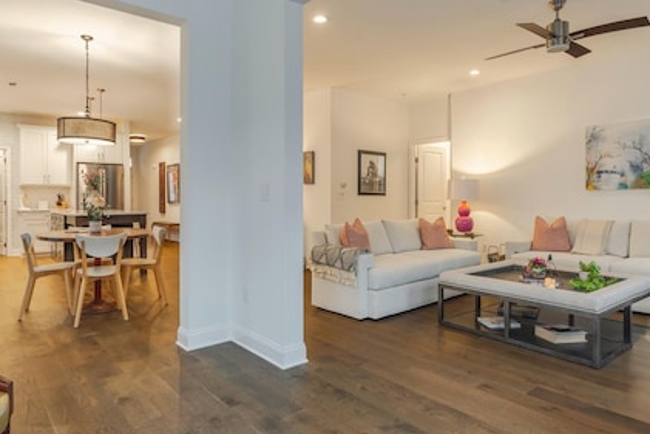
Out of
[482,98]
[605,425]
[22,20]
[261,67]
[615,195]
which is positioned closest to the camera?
[605,425]

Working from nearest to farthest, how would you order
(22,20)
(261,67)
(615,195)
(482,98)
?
(261,67) < (22,20) < (615,195) < (482,98)

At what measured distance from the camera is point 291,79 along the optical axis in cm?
287

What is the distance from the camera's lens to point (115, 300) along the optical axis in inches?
186

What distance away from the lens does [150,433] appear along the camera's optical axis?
2.11 m

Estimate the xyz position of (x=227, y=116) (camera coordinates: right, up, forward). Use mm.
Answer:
(-758, 778, 3333)

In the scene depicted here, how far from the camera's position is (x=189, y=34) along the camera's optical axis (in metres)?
3.11

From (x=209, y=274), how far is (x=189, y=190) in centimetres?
65

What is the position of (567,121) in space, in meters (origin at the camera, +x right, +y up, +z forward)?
(3.10, 1.23, 5.72)

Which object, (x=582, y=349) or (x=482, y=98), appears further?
(x=482, y=98)

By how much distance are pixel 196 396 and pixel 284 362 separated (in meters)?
0.63

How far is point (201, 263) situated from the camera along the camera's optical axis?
128 inches

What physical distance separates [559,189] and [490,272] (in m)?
2.44

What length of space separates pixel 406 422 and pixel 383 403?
0.70 ft

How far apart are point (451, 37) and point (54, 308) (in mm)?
4881

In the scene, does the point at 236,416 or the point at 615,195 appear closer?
the point at 236,416

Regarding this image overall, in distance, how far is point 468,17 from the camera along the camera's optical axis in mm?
3979

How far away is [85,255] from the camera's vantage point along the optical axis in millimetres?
3901

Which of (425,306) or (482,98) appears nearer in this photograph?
(425,306)

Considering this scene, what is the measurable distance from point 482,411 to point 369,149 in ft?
16.8

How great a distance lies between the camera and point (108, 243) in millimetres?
3905

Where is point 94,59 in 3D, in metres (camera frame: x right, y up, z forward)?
(-2.67, 1.82, 4.91)

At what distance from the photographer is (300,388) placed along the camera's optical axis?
104 inches
